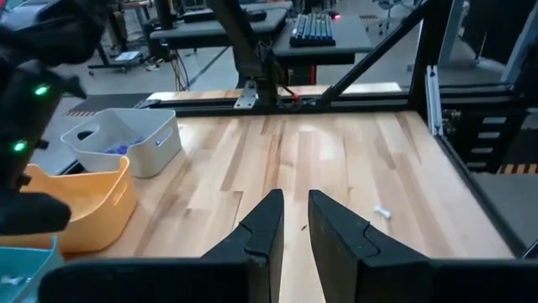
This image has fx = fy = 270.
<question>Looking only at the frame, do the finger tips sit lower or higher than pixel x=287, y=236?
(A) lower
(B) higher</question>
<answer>(B) higher</answer>
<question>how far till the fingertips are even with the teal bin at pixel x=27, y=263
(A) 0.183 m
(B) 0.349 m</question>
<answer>(A) 0.183 m</answer>
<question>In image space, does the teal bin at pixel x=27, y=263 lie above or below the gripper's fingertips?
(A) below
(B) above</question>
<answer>(A) below</answer>
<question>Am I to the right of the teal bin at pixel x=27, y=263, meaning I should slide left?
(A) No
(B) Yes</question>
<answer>(B) Yes</answer>
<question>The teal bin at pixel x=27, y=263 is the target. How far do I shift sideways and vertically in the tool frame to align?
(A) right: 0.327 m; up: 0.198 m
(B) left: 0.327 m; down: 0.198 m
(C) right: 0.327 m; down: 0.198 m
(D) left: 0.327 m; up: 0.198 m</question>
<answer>(B) left: 0.327 m; down: 0.198 m</answer>
